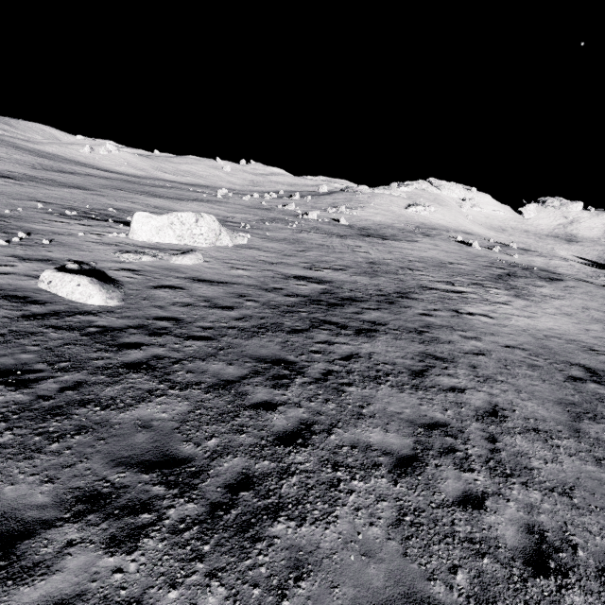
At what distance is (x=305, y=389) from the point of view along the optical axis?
24.4ft

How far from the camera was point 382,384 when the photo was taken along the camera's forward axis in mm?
8359

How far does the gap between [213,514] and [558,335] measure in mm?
19446

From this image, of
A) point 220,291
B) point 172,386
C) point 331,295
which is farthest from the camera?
point 331,295

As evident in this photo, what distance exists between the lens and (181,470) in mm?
4742

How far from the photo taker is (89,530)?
3.72m

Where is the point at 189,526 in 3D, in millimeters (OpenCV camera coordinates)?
(-1487, 2943, 3982)

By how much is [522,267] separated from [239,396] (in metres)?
47.2

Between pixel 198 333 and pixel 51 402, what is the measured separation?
4.07m

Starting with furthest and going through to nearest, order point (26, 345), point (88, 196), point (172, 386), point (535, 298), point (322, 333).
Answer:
1. point (88, 196)
2. point (535, 298)
3. point (322, 333)
4. point (26, 345)
5. point (172, 386)

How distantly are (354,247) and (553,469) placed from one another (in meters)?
27.9

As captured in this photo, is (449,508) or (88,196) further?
(88,196)

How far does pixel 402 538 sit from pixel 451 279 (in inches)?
944

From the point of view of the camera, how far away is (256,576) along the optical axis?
3.58 meters

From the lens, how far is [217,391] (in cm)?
675

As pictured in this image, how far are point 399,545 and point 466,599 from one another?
0.88 metres

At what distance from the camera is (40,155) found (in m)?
60.8

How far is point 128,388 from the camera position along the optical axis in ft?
20.8

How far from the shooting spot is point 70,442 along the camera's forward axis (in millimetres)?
4852

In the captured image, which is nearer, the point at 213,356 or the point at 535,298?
the point at 213,356

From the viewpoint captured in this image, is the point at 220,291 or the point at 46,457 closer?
the point at 46,457

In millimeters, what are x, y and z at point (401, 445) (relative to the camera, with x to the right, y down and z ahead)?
(2022, 2931, 6191)

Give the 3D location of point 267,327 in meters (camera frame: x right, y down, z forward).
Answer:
(-1.24, 0.88, 10.58)
